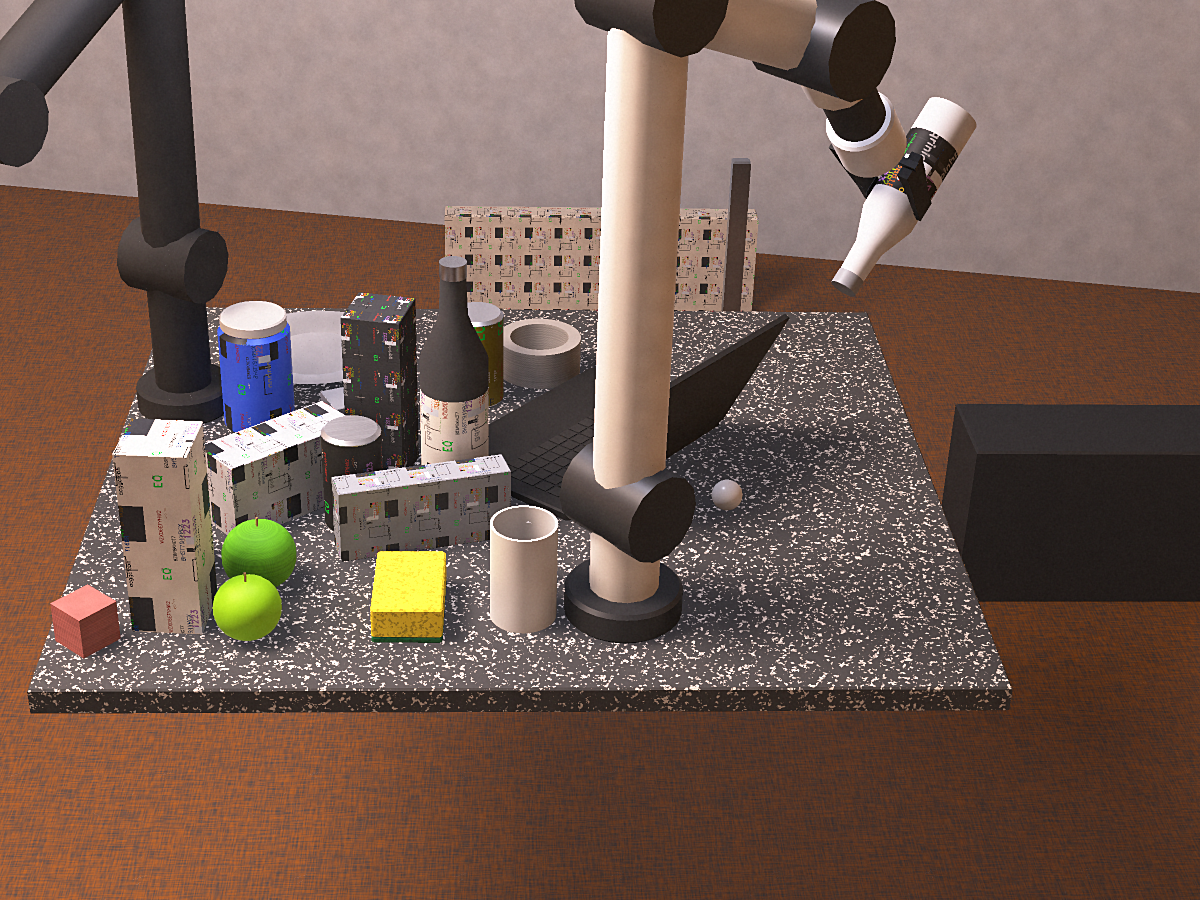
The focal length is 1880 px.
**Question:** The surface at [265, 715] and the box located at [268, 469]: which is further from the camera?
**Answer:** The surface at [265, 715] is the more distant one.

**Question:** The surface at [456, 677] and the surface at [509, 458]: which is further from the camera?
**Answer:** The surface at [509, 458] is the more distant one.

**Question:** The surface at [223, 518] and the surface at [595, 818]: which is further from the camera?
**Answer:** The surface at [595, 818] is the more distant one.

